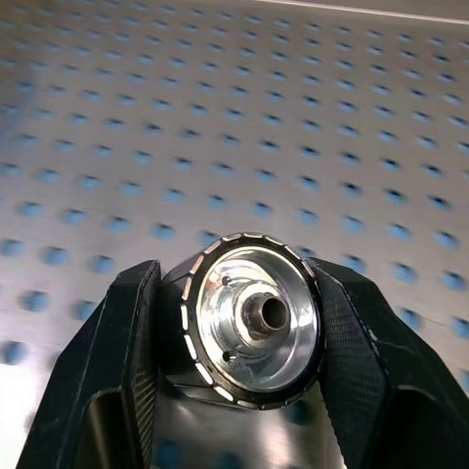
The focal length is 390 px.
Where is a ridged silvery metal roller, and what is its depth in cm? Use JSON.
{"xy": [240, 336], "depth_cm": 8.4}
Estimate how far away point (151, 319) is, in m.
0.09
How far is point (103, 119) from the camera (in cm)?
15.8
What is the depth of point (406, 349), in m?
0.07
